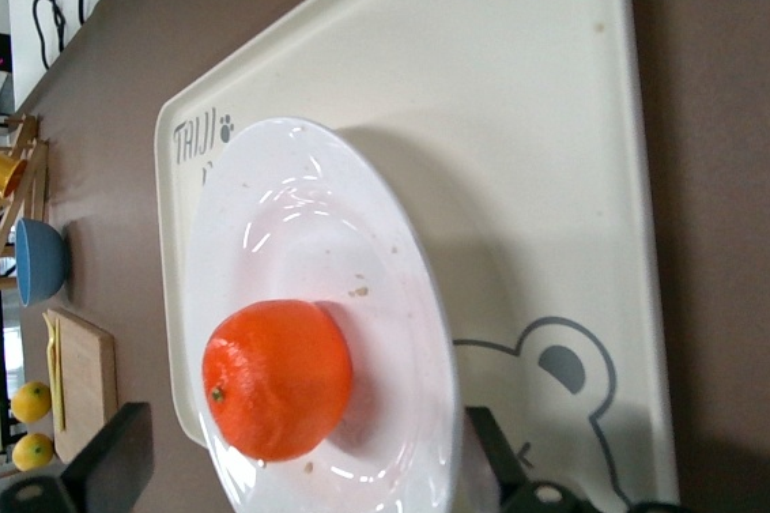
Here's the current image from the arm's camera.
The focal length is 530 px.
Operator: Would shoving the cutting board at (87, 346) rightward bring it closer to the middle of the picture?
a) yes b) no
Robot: a) yes
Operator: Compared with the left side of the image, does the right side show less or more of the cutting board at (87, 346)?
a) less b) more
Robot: a) less
